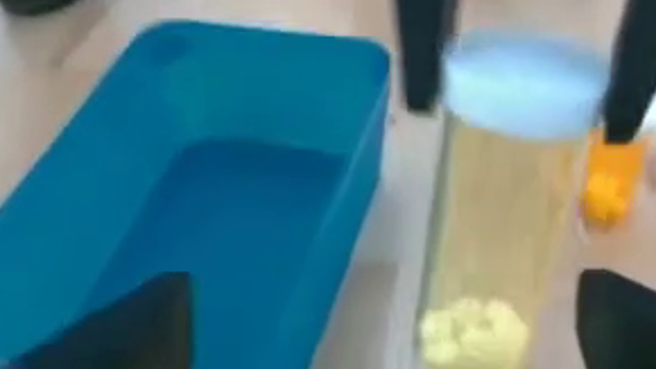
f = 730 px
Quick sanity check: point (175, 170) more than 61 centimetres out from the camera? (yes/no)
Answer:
no
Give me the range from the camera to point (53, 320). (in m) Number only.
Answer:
0.307
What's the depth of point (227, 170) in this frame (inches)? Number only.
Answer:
14.7
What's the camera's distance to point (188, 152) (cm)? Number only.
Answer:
38.3
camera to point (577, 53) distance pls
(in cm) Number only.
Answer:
11.2
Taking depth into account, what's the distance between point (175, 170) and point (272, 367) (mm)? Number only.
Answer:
173
